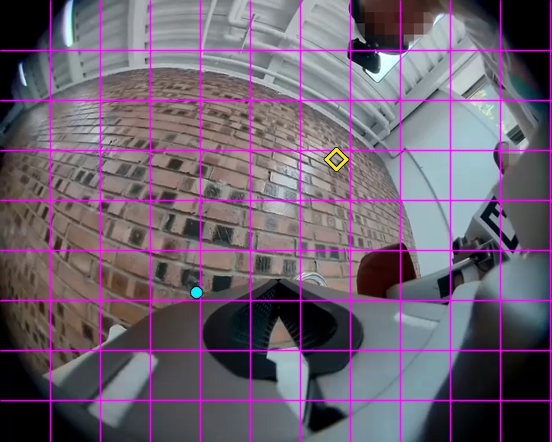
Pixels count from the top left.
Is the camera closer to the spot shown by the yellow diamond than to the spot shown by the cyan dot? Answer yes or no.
no
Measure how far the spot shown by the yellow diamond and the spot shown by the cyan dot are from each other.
91.0cm
